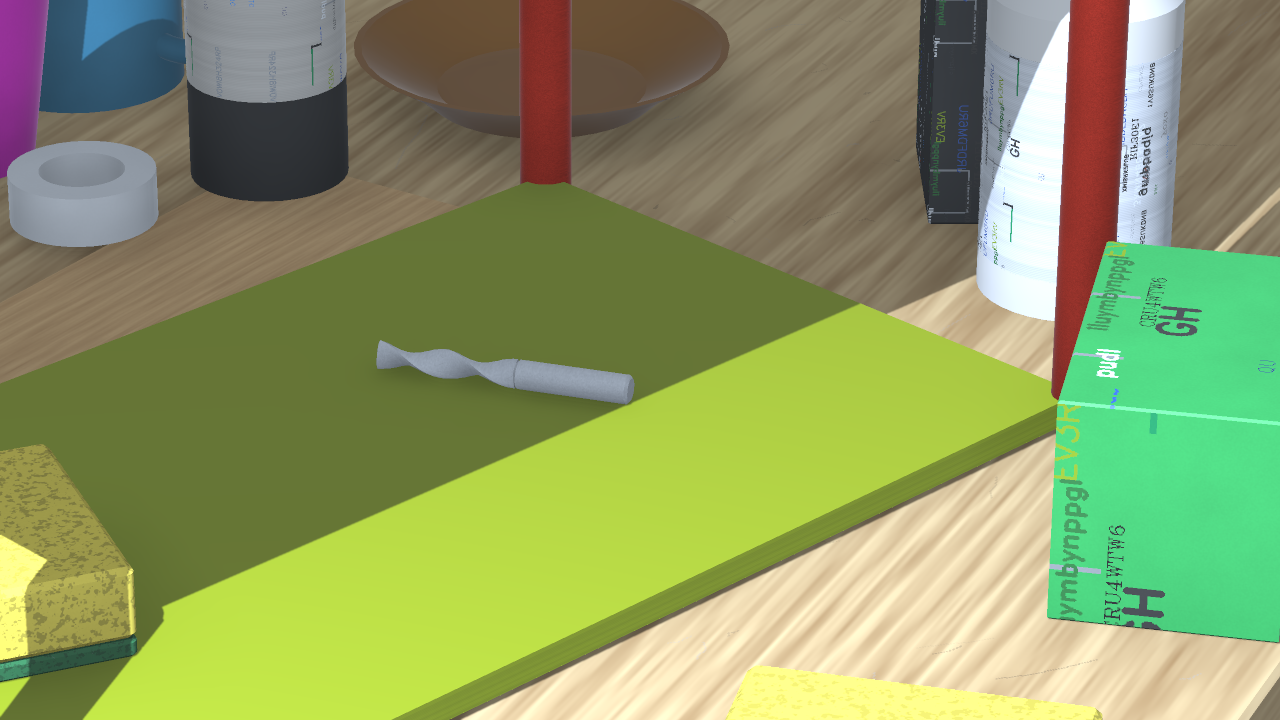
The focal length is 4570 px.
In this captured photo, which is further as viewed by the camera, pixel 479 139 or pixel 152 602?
pixel 479 139

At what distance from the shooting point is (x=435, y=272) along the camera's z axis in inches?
64.24

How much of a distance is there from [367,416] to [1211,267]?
28.4 cm

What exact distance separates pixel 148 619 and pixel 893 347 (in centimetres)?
30.9

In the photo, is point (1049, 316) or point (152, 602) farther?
point (1049, 316)

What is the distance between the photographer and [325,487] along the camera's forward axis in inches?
58.28

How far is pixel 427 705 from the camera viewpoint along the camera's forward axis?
1.355m

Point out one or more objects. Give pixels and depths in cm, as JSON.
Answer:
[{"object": "plate", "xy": [482, 58], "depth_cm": 183.7}]

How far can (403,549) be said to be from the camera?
144.2 centimetres

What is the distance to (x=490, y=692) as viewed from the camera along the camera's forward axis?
1374 millimetres

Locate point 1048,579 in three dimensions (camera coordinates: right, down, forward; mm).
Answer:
(130, 70, 1451)

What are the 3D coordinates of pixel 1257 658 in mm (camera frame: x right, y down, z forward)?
(190, 92, 1406)

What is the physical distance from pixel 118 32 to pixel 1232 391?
0.561 meters

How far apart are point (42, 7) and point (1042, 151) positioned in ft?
1.278

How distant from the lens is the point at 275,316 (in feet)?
5.242

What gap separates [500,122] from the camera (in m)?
1.758

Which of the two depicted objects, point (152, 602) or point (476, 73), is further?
point (476, 73)

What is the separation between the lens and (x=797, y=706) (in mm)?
1308
